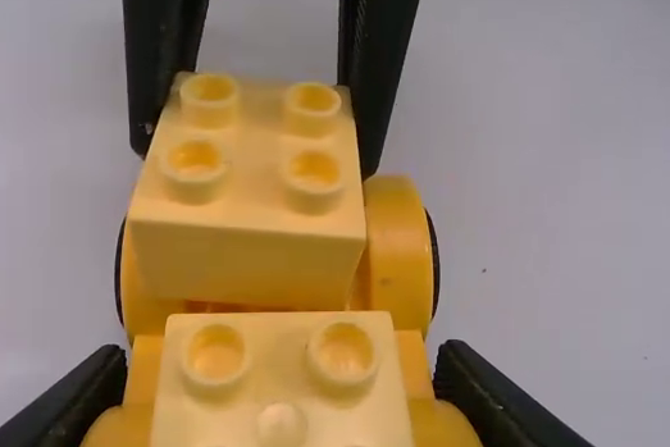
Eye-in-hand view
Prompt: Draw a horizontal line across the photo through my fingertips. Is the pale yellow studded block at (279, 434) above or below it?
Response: Below.

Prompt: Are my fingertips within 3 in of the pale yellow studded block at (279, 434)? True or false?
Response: True.

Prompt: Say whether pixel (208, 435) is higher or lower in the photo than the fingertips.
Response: Lower.

